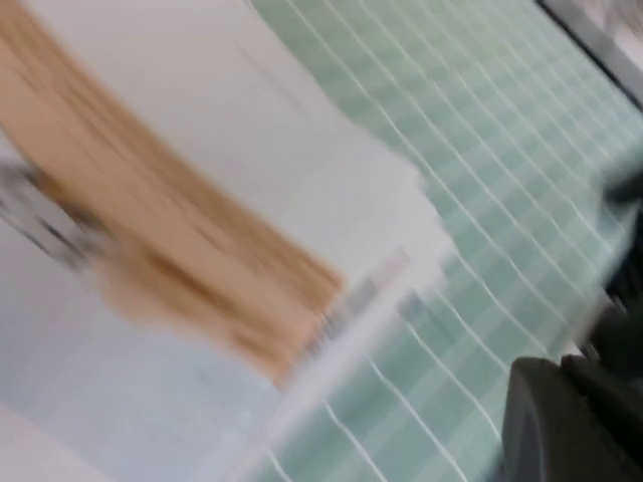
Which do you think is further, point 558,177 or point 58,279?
point 558,177

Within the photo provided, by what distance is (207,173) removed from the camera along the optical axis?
33.3cm

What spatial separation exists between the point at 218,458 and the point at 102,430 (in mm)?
60

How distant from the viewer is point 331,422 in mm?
365

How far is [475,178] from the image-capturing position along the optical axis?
56.2 cm

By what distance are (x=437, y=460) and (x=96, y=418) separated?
212mm

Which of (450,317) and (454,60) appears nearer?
(450,317)

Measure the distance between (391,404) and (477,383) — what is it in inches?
3.18

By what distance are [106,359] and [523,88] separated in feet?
1.86

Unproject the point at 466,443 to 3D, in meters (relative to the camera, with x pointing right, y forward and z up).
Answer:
(0.095, 0.408, -0.130)

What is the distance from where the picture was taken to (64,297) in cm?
30.3

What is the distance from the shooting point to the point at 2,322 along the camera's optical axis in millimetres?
285

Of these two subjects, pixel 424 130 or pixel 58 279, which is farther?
pixel 424 130

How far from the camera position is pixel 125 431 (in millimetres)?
294

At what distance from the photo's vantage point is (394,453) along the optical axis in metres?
0.38

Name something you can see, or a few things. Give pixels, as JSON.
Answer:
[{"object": "book", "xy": [202, 201]}]

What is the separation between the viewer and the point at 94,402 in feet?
0.96

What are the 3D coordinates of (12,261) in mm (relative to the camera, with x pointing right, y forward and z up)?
(-150, 297, -7)
